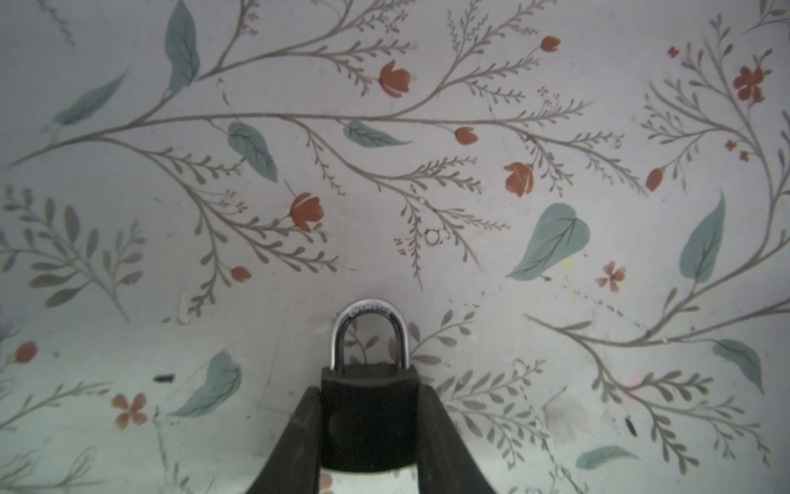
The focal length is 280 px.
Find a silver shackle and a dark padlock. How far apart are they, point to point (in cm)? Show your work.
Silver shackle: pixel (368, 306), depth ≈ 9.5 cm
Dark padlock: pixel (368, 395), depth ≈ 8.4 cm
Offset in the image plane ≈ 2.3 cm
Depth offset = 9.5 - 8.4 = 1.1 cm
Total distance = √(offset in the image plane² + depth offset²) = √(2.3² + 1.1²) = 2.5 cm
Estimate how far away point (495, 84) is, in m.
0.099
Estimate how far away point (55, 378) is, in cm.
9.4
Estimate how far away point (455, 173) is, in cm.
9.9
